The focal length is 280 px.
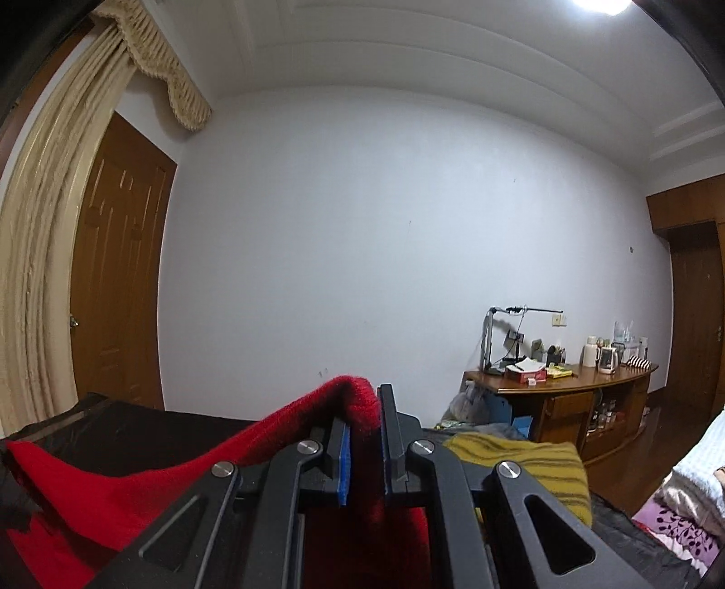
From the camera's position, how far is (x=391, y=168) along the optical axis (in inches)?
65.85

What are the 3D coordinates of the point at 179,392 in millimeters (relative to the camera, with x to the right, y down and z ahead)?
(-1321, 531, 1599)

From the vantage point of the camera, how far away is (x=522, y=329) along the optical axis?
1.813m

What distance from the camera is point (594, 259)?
1.875 meters

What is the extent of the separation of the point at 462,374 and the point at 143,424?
1765mm

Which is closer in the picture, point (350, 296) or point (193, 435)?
point (193, 435)

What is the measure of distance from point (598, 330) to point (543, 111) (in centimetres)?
200.7

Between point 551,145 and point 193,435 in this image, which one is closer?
point 193,435

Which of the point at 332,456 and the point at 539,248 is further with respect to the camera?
the point at 539,248

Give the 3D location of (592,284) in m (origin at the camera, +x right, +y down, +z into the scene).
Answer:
(1.986, -0.281, 1.881)

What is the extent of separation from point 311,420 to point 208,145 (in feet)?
7.376

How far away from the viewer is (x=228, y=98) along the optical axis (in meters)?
1.512

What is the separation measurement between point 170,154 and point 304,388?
1.930 metres

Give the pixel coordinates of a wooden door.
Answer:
(118, 290)

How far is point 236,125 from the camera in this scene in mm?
1546

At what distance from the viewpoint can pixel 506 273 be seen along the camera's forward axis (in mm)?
1782

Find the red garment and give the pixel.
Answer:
[136,485]

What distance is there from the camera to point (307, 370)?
1.677 meters

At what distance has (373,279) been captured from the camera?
169.7 centimetres

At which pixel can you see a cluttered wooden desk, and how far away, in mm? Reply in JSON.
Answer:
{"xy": [567, 390], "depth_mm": 1304}

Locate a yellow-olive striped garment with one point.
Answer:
(521, 458)
